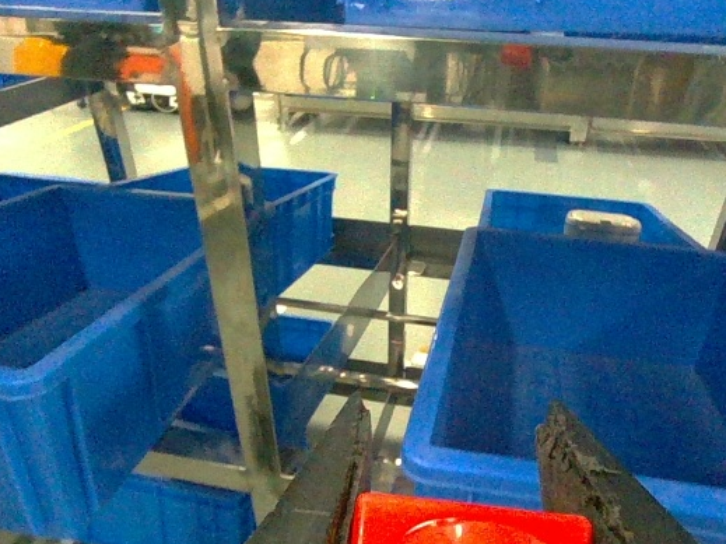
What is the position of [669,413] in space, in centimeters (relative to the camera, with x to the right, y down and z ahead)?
(37.6, 17.4, 65.3)

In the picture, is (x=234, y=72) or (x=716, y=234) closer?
(x=234, y=72)

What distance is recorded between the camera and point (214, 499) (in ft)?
2.75

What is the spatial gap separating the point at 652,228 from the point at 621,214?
0.10 metres

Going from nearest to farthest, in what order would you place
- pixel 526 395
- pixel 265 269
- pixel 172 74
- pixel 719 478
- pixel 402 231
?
pixel 172 74
pixel 265 269
pixel 719 478
pixel 526 395
pixel 402 231

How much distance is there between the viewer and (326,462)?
2.99 inches

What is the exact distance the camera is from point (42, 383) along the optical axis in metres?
0.41

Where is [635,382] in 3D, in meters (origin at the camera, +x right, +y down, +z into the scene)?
(0.361, 0.147, 0.710)

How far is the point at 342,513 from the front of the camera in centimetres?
7.0

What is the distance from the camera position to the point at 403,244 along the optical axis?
3.966ft

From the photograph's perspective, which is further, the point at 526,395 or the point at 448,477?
the point at 526,395

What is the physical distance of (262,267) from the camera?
0.46 metres

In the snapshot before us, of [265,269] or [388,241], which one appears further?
[388,241]

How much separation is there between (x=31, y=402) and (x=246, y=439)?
19.2 cm

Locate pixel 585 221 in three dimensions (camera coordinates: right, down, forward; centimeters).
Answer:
(39.6, -9.0, 97.1)

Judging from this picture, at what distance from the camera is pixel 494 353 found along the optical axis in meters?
0.77

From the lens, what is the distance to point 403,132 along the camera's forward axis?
110.1cm

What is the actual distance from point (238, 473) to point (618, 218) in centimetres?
76.9

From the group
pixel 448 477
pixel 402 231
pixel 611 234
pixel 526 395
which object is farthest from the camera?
pixel 402 231

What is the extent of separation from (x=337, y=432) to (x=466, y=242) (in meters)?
0.63

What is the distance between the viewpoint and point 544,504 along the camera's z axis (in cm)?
8.9

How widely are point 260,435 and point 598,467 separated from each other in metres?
0.49

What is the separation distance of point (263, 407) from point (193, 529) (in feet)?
1.59
